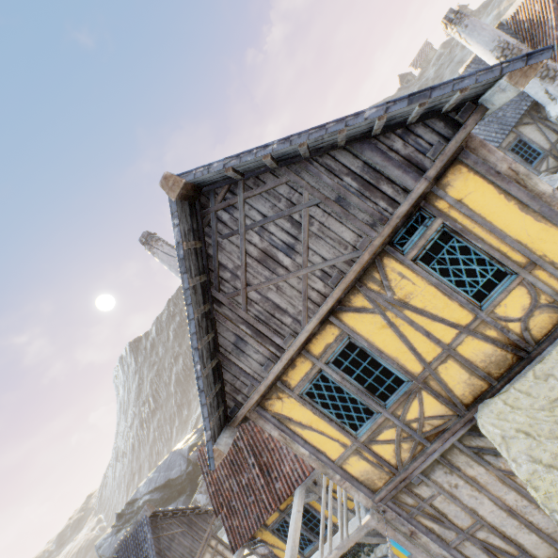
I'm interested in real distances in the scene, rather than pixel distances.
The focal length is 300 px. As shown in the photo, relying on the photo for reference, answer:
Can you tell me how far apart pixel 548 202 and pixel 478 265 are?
47.2 inches

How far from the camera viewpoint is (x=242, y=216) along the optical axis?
480 centimetres

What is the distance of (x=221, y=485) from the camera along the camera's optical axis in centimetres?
1086

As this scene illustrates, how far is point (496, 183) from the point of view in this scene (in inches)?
170

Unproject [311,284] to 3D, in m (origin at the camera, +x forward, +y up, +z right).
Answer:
(4.81, -0.09, 0.53)

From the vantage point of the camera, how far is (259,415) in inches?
224

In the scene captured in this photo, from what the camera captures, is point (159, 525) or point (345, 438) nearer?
point (345, 438)

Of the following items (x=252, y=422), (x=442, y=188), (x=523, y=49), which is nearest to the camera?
(x=442, y=188)

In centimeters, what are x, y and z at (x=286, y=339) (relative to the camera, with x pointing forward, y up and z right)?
(499, -100, 13)

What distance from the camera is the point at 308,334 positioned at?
16.1 feet

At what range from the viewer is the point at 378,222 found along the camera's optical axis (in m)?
4.47

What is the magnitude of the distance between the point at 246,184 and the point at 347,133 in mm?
1654

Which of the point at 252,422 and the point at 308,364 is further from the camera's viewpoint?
the point at 252,422

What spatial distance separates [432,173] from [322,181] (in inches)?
58.9

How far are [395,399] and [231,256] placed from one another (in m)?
3.71

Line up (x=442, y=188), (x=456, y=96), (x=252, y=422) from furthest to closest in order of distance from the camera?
(x=252, y=422) → (x=442, y=188) → (x=456, y=96)

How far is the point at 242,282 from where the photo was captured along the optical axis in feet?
16.3

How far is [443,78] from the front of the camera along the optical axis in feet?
203

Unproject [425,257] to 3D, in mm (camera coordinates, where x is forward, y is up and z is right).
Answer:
(4676, 331, 2258)

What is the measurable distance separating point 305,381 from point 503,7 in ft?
243

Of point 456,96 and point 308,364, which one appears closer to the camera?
point 456,96

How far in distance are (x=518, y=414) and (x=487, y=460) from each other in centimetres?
162

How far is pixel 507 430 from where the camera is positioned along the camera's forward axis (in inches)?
159
